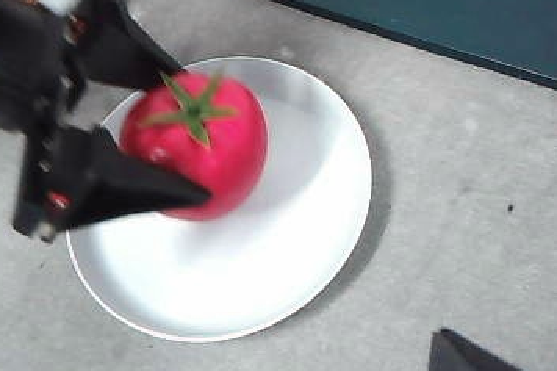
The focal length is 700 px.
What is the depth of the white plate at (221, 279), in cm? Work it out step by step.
True size ~ 17.9 cm
Edges: (146, 331), (324, 85)
Size in the image = sqrt((324 - 146)**2 + (331 - 85)**2) = 304 px
Depth = focal length * true size / size in the image = 700 * 17.9 / 304 = 41.2 cm
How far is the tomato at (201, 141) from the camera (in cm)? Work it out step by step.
True size ~ 7.3 cm
Edges: (163, 87), (243, 201)
Size in the image = sqrt((243 - 163)**2 + (201 - 87)**2) = 139 px
Depth = focal length * true size / size in the image = 700 * 7.3 / 139 = 36.8 cm
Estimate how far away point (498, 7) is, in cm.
42.6
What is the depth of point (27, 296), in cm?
44.0
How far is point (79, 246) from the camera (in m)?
0.428
